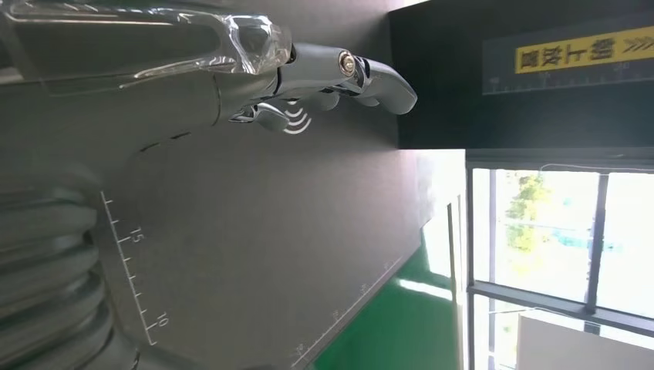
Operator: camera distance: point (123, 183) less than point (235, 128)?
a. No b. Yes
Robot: b
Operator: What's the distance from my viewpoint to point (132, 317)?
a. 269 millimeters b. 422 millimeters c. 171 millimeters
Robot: c
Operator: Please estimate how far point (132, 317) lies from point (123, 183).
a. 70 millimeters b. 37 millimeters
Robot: a
